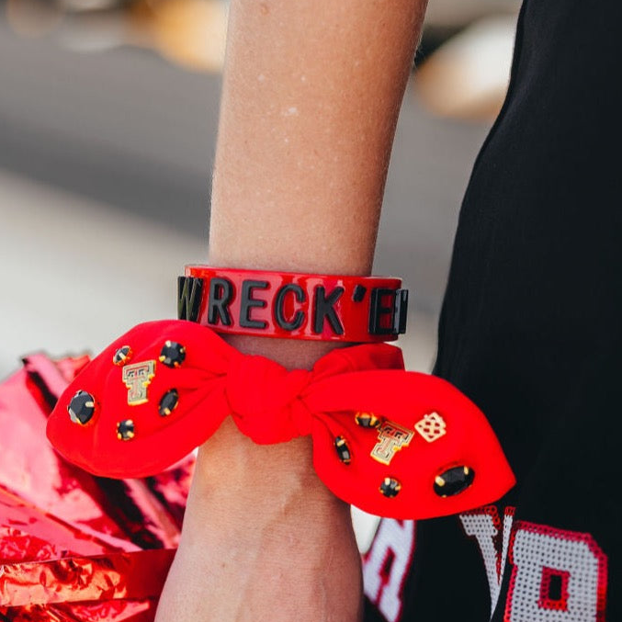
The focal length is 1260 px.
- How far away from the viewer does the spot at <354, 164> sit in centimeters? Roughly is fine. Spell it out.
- Forty-five centimetres
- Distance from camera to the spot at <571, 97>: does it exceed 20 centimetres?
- Yes
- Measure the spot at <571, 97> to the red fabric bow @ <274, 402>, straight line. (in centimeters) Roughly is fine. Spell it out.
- Fourteen centimetres
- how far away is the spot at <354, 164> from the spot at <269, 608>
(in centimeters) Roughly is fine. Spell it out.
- Sixteen centimetres
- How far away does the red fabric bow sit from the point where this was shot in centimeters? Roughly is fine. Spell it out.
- Forty-four centimetres
